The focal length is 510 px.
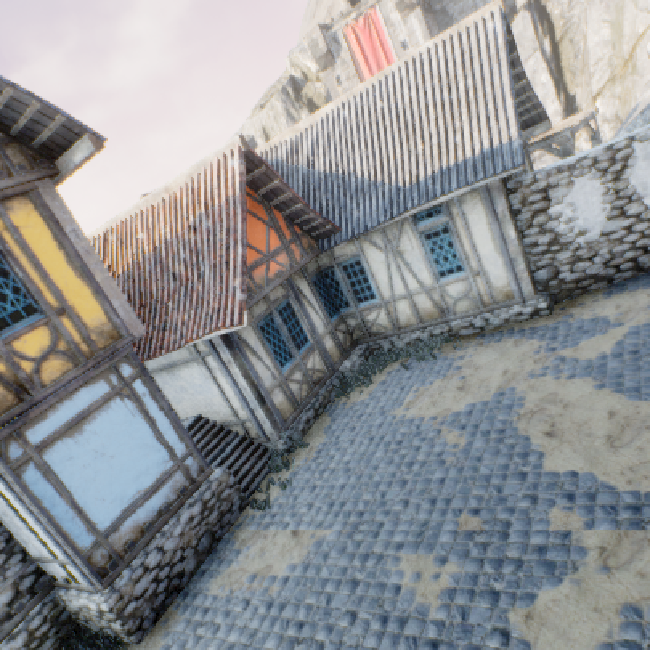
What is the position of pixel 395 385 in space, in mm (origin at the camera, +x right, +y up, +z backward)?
(1697, -1541, -12386)

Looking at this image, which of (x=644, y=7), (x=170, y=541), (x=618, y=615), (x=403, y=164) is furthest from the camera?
(x=644, y=7)

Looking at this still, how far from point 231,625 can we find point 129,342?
5197mm

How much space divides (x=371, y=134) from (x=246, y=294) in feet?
19.8

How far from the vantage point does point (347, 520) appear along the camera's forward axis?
8.29 m

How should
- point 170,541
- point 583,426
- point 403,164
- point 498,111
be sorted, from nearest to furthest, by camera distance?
point 583,426 < point 170,541 < point 498,111 < point 403,164

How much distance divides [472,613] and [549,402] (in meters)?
4.46

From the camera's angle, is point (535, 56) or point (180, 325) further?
point (535, 56)

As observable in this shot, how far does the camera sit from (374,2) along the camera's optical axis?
42.4 metres

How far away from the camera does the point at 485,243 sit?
12.3 metres

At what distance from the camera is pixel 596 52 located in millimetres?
32369

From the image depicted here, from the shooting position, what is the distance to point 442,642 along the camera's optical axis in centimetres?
544

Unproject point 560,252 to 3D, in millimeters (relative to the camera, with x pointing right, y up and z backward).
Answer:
(5376, 1553, -12203)

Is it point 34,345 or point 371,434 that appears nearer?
point 34,345

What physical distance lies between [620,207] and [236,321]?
8592mm

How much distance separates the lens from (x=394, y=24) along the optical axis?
42.6 metres

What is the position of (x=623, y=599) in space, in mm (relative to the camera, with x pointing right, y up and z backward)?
(3114, -2872, -5054)

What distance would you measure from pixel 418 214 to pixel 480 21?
4163 mm

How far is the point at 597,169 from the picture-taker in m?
11.5

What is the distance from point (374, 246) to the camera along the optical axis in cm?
1358

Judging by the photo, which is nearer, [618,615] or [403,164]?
[618,615]

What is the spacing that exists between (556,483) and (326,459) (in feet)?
15.7

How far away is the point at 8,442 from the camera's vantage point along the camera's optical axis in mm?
7271
